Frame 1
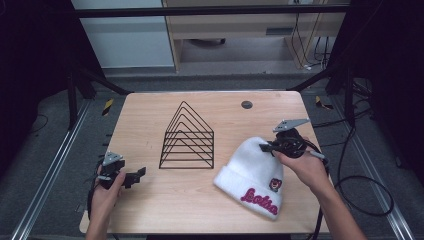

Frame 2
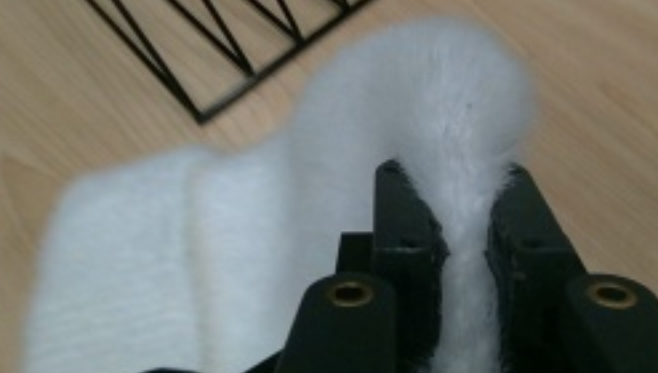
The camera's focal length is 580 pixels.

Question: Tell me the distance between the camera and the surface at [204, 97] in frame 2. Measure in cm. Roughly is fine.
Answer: 29 centimetres

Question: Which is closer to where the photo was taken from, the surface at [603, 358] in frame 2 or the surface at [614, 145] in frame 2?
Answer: The surface at [603, 358] in frame 2

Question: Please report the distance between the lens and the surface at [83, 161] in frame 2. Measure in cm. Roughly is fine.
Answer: 29 centimetres

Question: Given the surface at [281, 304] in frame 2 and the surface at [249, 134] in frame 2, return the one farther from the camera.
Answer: The surface at [249, 134] in frame 2

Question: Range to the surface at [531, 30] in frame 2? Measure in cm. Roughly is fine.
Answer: 28 centimetres

